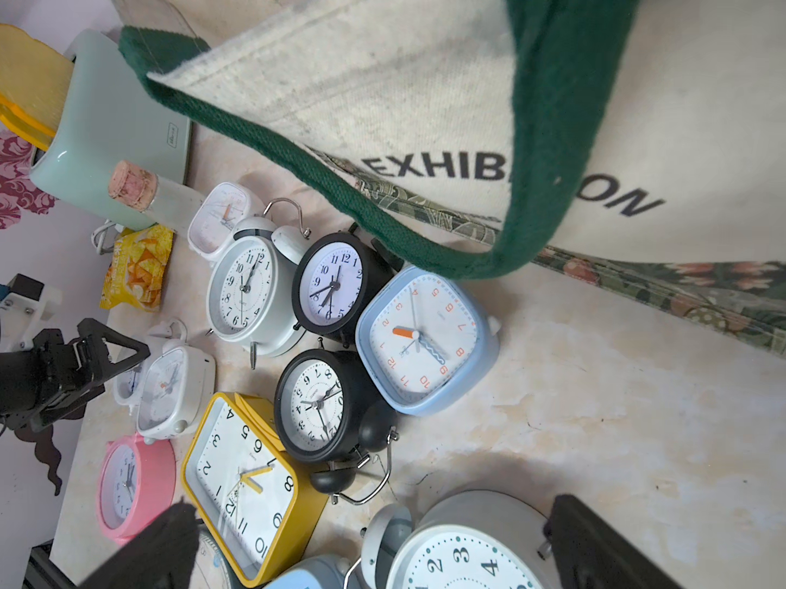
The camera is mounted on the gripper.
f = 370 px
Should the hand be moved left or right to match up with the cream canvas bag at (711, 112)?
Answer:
From what I can see, right.
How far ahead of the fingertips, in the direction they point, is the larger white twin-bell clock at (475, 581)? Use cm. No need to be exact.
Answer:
Roughly 6 cm.
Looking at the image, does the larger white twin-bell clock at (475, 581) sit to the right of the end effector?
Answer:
yes
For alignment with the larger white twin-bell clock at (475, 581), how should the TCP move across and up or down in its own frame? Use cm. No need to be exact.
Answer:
The gripper should go 5 cm right and 13 cm down.
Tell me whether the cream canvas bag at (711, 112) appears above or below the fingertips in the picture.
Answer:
The cream canvas bag at (711, 112) appears above the fingertips in the picture.
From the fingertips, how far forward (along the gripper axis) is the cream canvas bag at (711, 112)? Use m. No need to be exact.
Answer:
Roughly 0.03 m ahead of the tips.
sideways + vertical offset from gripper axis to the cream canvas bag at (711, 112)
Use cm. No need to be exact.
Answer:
In the end effector's frame, pointing the fingers straight at the cream canvas bag at (711, 112) calls for a shift of 8 cm right and 9 cm up.
